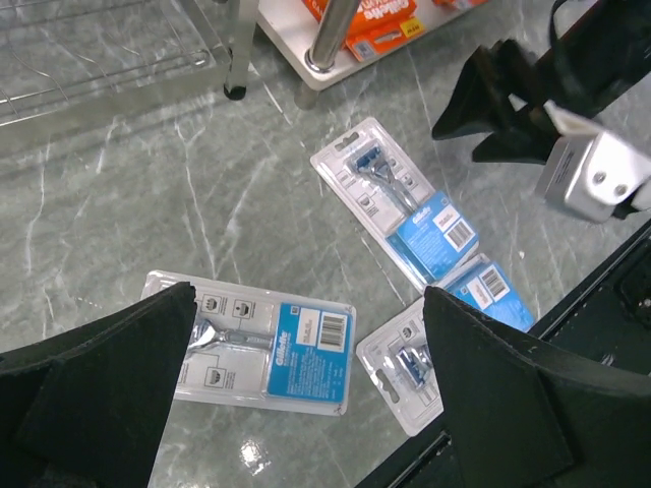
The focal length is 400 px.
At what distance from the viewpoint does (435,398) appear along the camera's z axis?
1.306ft

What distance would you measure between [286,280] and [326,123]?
0.609 ft

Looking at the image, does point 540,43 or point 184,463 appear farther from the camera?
point 540,43

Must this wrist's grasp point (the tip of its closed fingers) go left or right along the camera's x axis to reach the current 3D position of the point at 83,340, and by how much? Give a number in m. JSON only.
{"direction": "left", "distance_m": 0.048}

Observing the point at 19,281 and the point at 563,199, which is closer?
the point at 563,199

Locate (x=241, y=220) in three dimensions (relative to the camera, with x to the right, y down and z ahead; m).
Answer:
(-0.081, -0.026, 0.390)

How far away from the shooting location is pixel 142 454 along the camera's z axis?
10.8cm

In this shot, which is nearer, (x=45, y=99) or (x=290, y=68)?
(x=45, y=99)

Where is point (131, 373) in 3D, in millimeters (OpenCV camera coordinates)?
(-49, 33, 101)

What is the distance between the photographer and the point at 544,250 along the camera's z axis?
19.42 inches

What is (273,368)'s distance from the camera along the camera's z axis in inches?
13.41

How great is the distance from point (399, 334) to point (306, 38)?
1.017 feet

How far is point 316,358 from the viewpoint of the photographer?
35.4 cm

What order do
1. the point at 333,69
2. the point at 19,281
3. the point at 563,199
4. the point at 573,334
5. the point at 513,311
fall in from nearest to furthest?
the point at 563,199 → the point at 19,281 → the point at 333,69 → the point at 513,311 → the point at 573,334

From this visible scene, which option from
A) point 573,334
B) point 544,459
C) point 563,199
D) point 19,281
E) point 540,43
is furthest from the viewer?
point 540,43

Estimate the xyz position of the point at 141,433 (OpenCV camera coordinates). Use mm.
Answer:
(-50, 51, 108)

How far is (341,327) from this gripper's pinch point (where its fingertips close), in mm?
227

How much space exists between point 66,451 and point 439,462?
38.5 centimetres

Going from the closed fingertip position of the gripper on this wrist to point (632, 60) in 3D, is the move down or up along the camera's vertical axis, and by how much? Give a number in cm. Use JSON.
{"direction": "up", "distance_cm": 13.1}

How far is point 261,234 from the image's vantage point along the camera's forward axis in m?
0.392

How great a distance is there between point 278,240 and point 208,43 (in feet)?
0.766

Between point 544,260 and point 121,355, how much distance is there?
1.665ft

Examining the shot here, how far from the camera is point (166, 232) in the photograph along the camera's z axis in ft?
1.200

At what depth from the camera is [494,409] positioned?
87mm

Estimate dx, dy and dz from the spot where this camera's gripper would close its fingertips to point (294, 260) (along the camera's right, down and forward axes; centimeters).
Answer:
(-2.3, -0.4, 24.5)

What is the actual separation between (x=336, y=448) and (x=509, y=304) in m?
0.235

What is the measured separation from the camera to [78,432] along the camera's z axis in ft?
0.263
